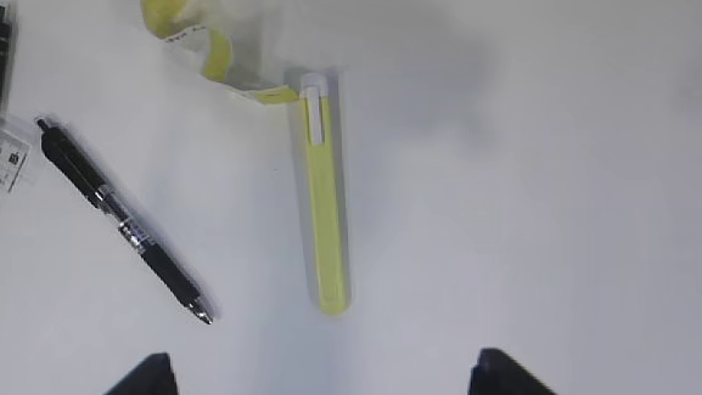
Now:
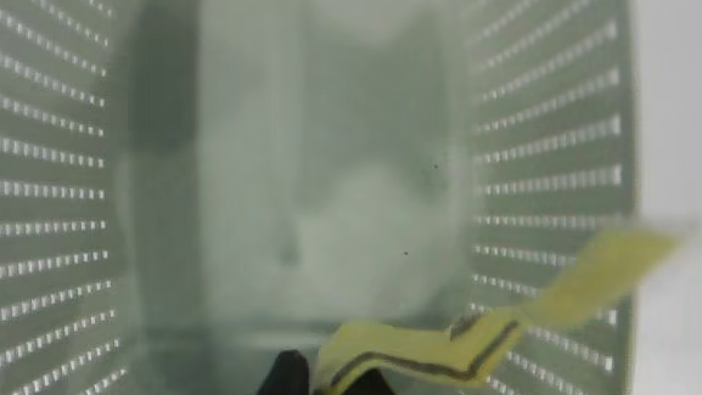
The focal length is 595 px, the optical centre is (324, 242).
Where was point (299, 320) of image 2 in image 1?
out of view
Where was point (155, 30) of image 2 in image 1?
out of view
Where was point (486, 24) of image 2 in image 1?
out of view
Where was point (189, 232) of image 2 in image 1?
out of view
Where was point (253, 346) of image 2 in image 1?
out of view
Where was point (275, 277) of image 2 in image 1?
out of view
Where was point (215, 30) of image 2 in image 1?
out of view
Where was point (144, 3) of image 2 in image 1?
out of view
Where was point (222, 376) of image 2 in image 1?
out of view
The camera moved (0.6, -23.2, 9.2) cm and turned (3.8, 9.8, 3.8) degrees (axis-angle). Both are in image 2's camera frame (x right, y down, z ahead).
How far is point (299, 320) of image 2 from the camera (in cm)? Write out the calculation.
Same point in image 1: out of view, so can't triangulate
Depth ≈ 22.1 cm
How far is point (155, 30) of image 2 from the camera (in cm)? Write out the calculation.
Same point in image 1: out of view, so can't triangulate
Depth ≈ 21.3 cm
